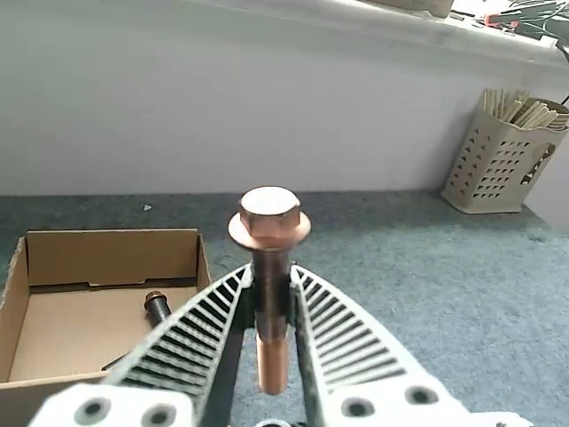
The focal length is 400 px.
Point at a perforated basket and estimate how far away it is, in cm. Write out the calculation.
Pixel: (507, 150)
Edges: (482, 212), (519, 127)
Apparent size = sqrt((519 - 482)**2 + (212 - 127)**2) = 93 px
Physical size ~ 15.2 cm
Distance from the camera = focal length * physical size / apparent size = 400 * 15.2 / 93 = 65.4 cm
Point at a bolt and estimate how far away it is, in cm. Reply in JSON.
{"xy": [270, 267], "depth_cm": 11.5}
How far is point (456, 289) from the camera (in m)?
0.493
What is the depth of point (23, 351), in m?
0.314
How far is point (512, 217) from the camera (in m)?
0.685
